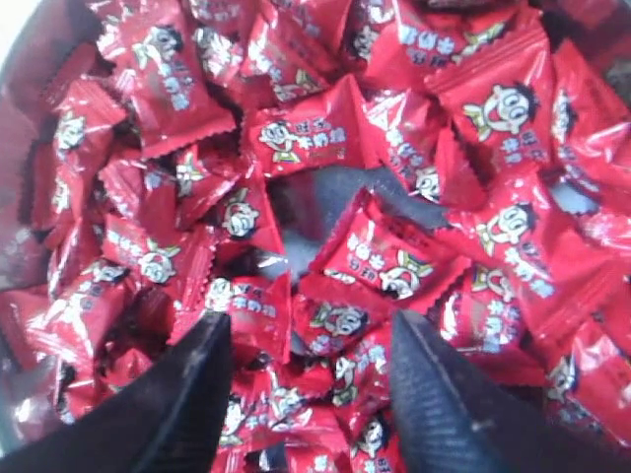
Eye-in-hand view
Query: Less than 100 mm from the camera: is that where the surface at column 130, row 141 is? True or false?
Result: false
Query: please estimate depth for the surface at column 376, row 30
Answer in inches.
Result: about 5.4 in
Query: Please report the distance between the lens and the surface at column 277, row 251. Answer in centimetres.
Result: about 15.2 cm
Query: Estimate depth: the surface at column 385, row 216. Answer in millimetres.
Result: about 137 mm
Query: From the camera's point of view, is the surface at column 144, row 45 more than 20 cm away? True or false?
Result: false
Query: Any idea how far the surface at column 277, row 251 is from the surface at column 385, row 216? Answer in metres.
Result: about 0.037 m
